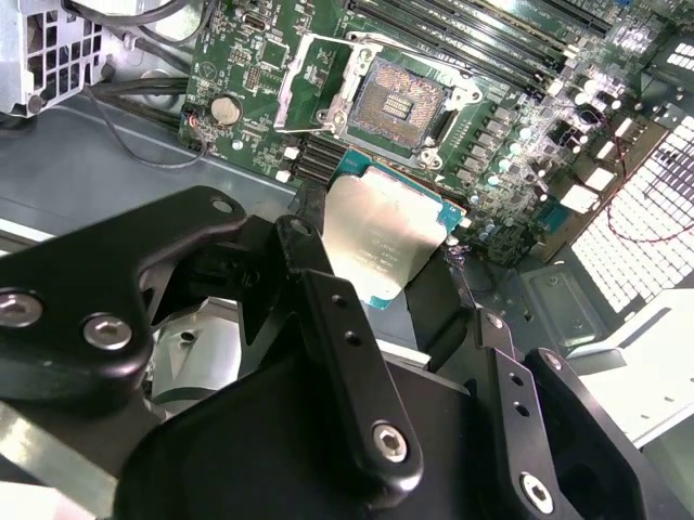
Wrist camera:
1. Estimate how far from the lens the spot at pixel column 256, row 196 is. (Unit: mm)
Approximately 319 millimeters.
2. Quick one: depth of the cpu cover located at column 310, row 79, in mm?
It's about 298 millimeters away.
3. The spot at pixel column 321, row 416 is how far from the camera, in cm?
The spot at pixel column 321, row 416 sits about 7.0 centimeters away.
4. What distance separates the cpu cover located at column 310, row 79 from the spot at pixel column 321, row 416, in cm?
Somewhere around 27.4 centimeters.
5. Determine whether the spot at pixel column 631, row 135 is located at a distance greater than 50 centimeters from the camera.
No
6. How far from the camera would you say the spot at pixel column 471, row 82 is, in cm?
I'd say 29.5 centimeters.
